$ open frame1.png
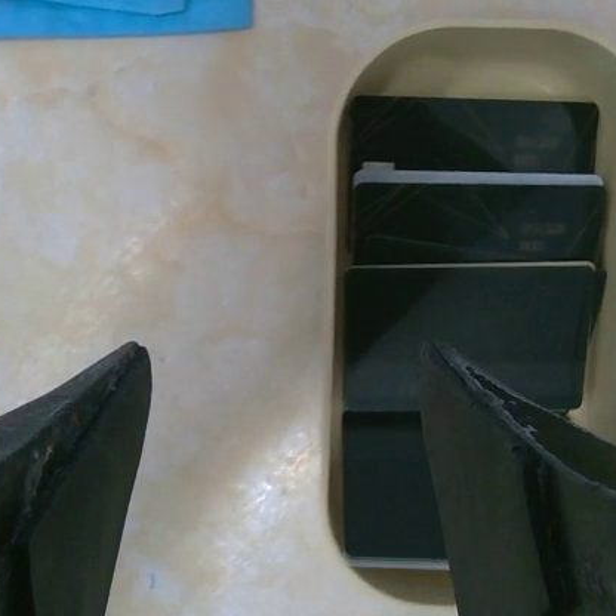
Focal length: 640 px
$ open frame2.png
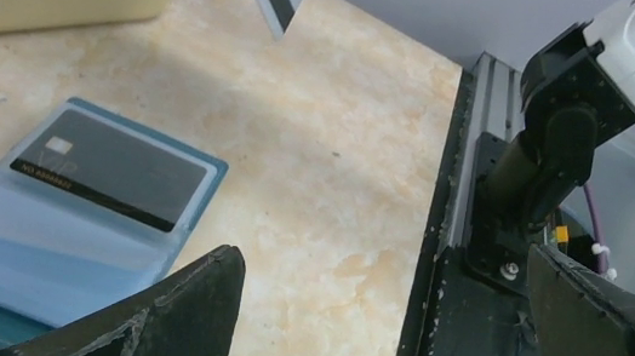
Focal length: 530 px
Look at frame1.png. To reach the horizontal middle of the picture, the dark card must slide left.
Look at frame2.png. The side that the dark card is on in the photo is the left.
